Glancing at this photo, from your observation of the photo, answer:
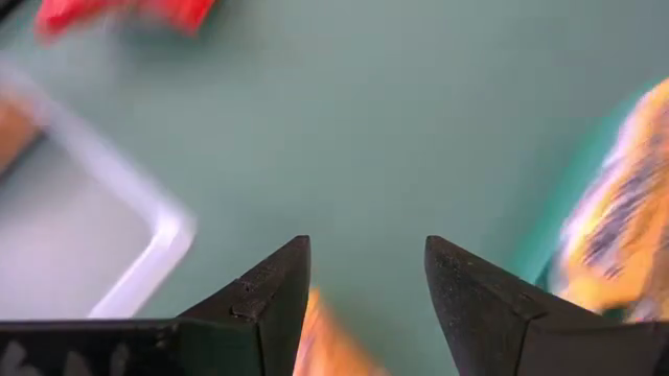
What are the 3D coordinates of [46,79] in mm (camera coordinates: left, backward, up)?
(259, -298, 99)

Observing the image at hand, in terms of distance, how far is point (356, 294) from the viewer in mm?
254

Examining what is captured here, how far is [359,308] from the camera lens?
253mm

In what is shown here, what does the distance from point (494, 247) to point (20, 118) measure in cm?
38.6

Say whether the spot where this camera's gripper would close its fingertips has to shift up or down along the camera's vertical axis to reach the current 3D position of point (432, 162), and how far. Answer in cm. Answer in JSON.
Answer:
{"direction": "up", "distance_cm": 4.2}

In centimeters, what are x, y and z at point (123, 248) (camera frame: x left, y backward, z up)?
(17.1, -26.8, -4.5)

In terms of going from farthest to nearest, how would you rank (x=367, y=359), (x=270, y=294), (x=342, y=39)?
(x=342, y=39) → (x=367, y=359) → (x=270, y=294)

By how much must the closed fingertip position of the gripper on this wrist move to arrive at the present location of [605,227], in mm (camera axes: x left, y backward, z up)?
(-122, -55, 1)

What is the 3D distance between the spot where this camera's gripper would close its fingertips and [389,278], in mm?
156

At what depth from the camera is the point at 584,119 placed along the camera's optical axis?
0.875ft

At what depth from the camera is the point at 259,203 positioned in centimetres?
26.9

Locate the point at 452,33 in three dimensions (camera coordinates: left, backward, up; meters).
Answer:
(-0.097, -0.284, 0.133)

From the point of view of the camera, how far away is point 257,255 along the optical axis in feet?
0.86

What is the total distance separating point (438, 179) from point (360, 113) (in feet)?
0.27

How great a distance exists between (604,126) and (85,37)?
45.1 cm

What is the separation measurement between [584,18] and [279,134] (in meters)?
0.27

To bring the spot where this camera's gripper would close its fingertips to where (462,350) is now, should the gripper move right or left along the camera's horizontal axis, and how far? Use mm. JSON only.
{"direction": "right", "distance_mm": 20}

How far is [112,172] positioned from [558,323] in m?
0.32

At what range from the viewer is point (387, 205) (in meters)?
0.26

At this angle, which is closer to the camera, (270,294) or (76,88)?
(270,294)

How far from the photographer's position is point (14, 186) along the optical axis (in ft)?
0.93

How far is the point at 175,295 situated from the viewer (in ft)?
0.85

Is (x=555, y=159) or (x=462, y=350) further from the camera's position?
(x=555, y=159)

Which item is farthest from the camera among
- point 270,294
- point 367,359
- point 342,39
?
point 342,39

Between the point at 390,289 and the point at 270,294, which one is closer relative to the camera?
the point at 270,294

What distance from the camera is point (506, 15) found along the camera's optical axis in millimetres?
284

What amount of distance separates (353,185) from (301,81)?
9.9 cm
